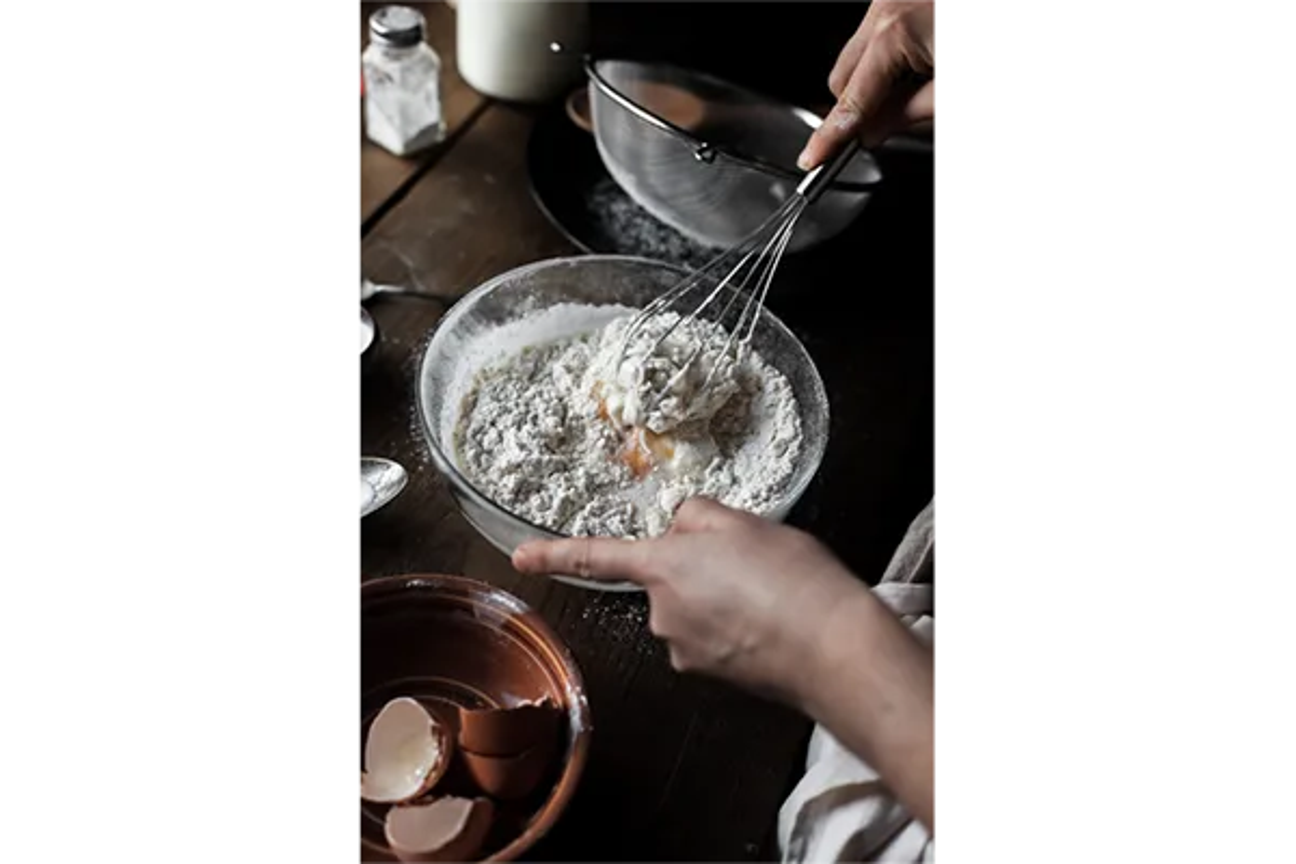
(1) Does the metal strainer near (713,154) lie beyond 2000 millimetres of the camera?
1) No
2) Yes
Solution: 1)
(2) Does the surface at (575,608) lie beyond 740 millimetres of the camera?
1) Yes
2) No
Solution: 1)
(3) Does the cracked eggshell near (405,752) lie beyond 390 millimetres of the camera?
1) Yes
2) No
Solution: 1)
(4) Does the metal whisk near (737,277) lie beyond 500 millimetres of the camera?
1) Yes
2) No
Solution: 1)
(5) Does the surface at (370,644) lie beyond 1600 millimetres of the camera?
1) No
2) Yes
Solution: 1)
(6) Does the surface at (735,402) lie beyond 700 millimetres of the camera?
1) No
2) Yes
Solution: 2)
